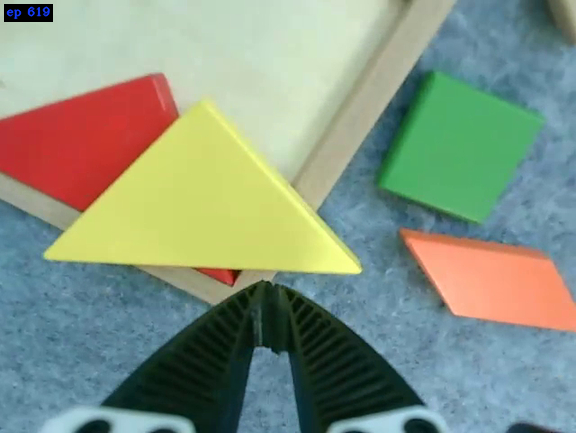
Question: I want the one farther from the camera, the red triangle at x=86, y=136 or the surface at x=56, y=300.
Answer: surface at x=56, y=300

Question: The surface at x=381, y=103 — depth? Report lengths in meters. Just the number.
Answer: 0.112

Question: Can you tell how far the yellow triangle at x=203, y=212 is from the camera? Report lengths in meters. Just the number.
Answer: 0.117

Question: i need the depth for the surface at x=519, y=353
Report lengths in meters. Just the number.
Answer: 0.150

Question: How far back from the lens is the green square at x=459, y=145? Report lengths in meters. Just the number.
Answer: 0.114

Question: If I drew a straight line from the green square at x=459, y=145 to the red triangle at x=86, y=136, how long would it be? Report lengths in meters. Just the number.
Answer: 0.106

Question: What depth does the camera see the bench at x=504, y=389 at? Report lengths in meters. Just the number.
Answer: 0.157

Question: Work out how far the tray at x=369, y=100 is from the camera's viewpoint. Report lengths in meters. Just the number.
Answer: 0.111

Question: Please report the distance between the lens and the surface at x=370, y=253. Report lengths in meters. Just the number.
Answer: 0.137

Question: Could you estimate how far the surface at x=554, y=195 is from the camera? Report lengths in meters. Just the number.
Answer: 0.127

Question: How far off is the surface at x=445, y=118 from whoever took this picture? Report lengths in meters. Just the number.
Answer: 0.112

